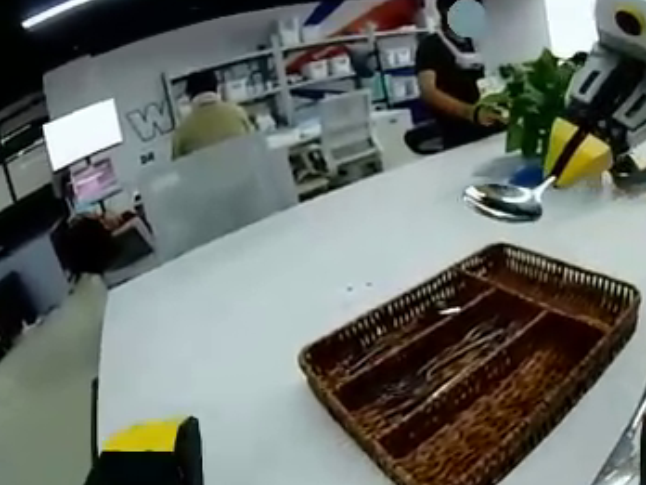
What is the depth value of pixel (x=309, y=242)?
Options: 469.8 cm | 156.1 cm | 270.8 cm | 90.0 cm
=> 90.0 cm
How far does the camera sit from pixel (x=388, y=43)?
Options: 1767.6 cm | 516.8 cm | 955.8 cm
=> 516.8 cm
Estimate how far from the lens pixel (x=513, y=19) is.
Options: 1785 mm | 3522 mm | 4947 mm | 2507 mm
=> 4947 mm
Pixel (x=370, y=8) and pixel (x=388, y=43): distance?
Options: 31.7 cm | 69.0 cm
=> 69.0 cm
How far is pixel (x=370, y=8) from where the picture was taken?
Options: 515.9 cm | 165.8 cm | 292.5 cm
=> 515.9 cm
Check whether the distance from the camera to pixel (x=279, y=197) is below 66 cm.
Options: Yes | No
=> No
